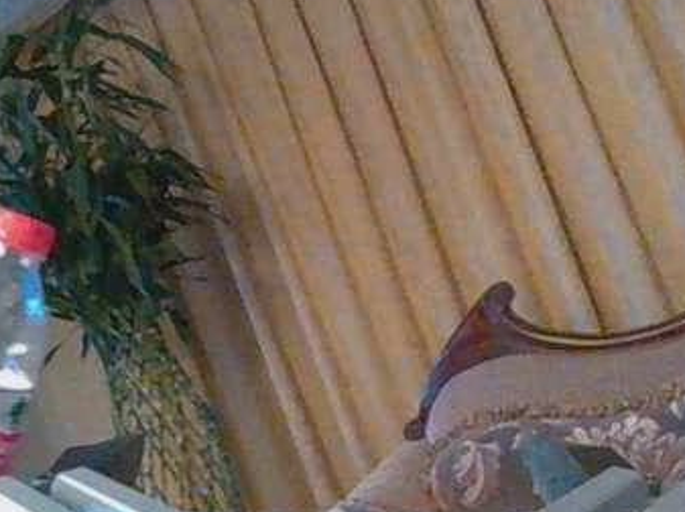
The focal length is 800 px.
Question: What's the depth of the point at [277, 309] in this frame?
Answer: 2.751 m

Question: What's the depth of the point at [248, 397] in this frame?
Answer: 2.871 m

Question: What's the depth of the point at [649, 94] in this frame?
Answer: 2.104 m

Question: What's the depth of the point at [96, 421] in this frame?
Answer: 2.998 m

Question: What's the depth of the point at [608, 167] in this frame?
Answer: 2.181 m

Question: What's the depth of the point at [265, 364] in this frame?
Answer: 2.806 m

